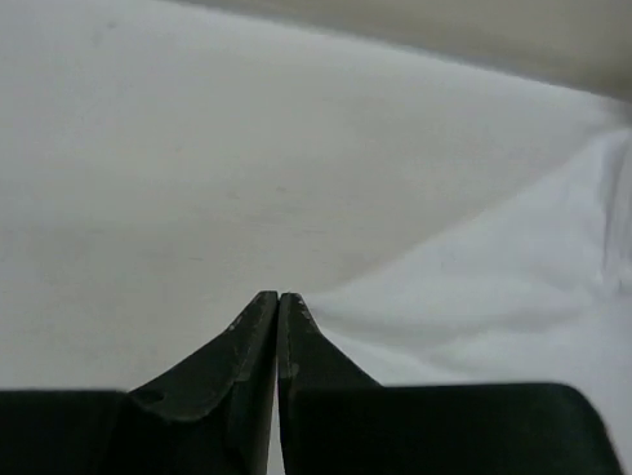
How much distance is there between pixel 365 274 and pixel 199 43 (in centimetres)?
28.2

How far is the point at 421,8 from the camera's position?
0.563 meters

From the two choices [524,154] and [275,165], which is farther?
[524,154]

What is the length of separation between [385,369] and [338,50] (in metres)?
0.346

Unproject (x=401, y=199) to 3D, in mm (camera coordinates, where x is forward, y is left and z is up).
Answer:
(482, -81, 36)

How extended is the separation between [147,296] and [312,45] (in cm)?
32.9

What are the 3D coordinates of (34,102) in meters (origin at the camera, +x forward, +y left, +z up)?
(0.412, 0.237, 0.113)

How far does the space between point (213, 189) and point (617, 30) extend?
52.4cm

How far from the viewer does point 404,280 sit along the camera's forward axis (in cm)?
44.0

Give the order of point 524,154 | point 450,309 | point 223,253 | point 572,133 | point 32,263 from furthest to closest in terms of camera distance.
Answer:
1. point 572,133
2. point 524,154
3. point 450,309
4. point 223,253
5. point 32,263

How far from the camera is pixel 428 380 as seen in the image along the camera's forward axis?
40.4cm

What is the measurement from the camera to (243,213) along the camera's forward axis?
422 mm

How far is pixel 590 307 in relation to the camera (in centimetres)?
49.0

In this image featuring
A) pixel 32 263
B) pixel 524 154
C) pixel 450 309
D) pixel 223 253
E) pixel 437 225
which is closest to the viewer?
pixel 32 263

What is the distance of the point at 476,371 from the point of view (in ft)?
1.386

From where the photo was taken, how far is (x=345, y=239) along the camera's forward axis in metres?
0.442

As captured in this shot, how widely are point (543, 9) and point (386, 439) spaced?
25.87 inches

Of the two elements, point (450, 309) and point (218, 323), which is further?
point (450, 309)

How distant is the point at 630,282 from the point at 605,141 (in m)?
0.190

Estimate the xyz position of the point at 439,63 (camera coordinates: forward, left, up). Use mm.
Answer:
(594, -143, 202)

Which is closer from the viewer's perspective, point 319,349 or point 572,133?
point 319,349

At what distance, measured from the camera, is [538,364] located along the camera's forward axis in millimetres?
443

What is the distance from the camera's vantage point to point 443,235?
47.7 cm
